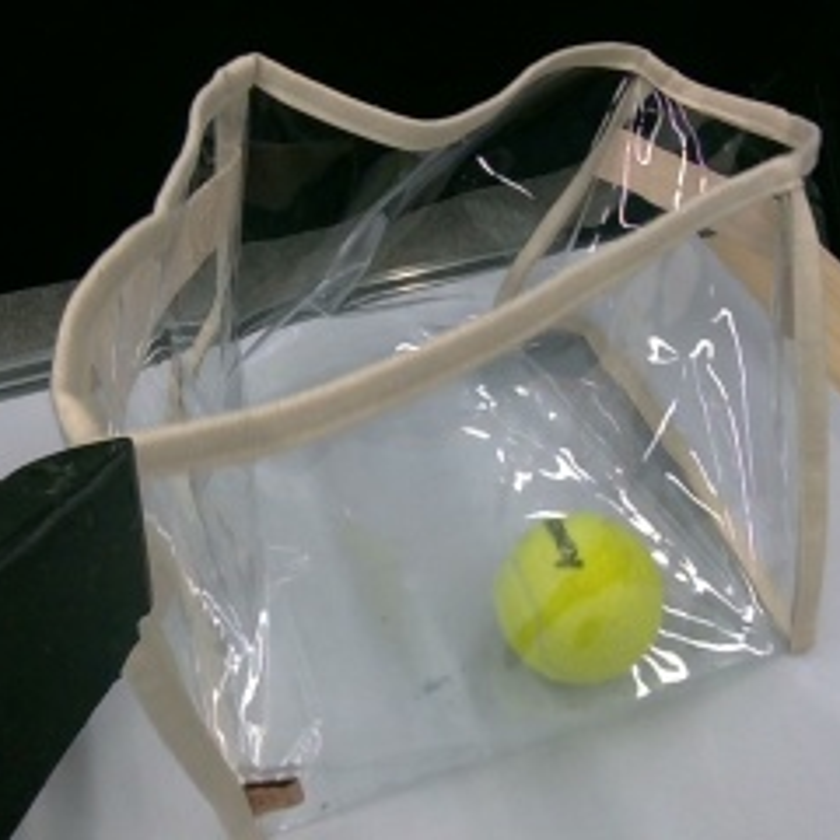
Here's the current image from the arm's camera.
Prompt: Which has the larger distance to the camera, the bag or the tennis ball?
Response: the bag

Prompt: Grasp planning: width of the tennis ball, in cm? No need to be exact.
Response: roughly 6 cm

